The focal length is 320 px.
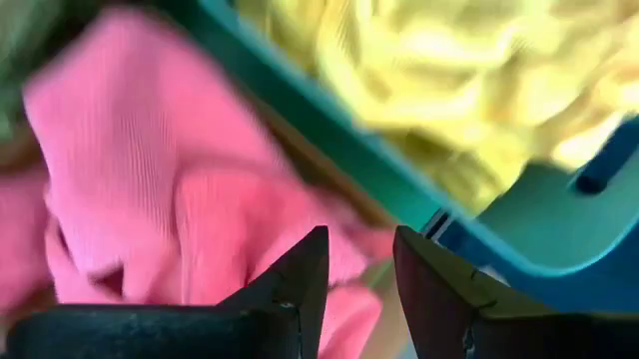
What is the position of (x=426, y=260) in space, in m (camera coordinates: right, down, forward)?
(0.025, 0.018, 0.076)

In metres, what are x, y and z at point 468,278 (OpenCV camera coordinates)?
(0.030, 0.020, 0.067)

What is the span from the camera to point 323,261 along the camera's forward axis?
3.39 inches

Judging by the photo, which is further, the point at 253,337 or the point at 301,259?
the point at 301,259

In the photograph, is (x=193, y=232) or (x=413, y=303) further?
(x=193, y=232)

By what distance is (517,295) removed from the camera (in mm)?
60

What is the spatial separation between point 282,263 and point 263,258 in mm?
96

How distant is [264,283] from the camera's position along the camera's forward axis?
0.065 meters

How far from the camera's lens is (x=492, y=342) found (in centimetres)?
5.0

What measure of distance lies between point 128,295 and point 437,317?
14.4 cm

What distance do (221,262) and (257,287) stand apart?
0.103 m

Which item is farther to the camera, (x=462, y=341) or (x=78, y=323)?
(x=462, y=341)

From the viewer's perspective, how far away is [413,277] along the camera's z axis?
0.270ft

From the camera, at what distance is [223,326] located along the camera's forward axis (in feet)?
0.117

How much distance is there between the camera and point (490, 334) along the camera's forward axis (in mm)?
50

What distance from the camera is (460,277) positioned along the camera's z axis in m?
0.067

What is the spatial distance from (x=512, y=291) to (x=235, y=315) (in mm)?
53

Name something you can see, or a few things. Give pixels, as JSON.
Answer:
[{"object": "pink towels", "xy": [150, 179]}]
